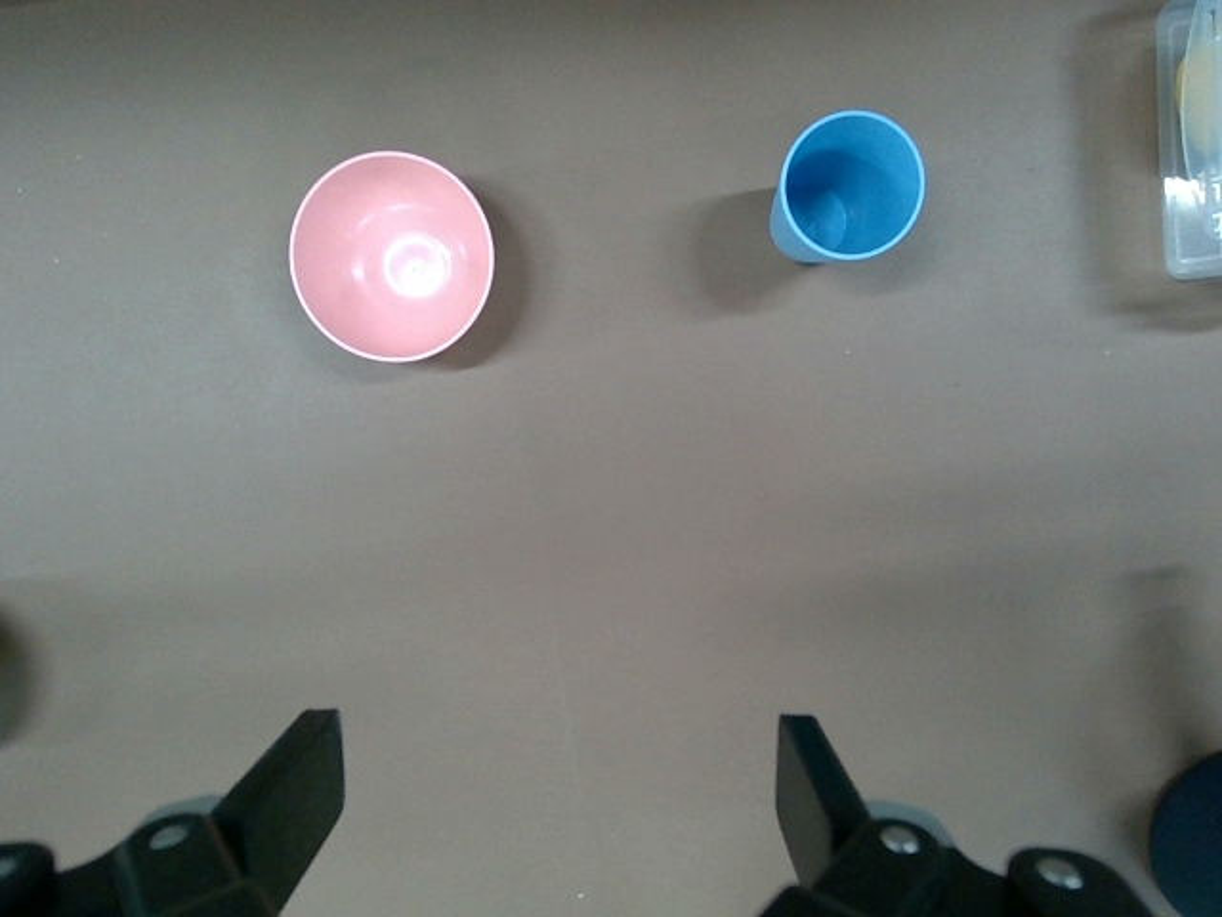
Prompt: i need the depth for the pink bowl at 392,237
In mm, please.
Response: 520 mm

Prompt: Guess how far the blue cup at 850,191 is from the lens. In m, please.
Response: 0.499 m

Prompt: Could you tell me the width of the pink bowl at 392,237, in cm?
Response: 13.4 cm

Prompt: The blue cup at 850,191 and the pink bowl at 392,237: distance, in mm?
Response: 319 mm

